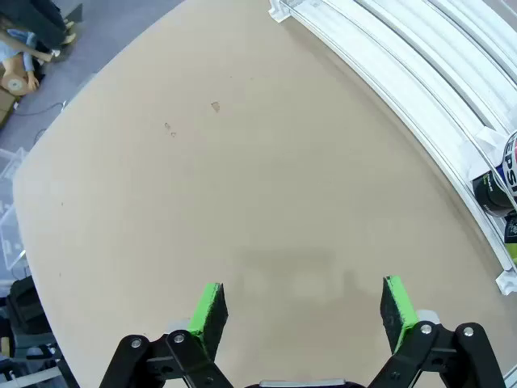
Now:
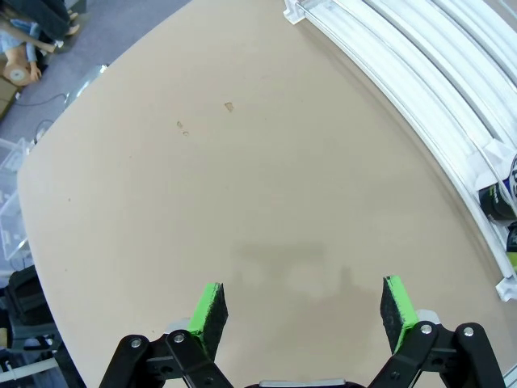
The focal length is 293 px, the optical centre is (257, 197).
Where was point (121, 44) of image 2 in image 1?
[117, 52]
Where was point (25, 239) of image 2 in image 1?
[24, 248]
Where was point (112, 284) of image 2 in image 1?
[106, 287]
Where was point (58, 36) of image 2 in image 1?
[55, 46]
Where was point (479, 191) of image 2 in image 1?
[473, 182]
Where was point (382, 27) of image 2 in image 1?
[369, 21]
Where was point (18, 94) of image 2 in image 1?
[17, 103]
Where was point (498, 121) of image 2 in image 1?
[491, 111]
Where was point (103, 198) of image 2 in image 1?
[96, 202]
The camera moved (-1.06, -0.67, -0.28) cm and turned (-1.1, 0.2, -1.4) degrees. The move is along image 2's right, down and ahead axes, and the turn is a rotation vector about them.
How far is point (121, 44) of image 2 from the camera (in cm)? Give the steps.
Match in image 1: (117, 52)
Lens distortion: too large to triangulate
Depth ≈ 154.5 cm
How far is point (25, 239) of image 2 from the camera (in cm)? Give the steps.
Match in image 1: (24, 248)
Lens distortion: too large to triangulate
Depth ≈ 141.9 cm
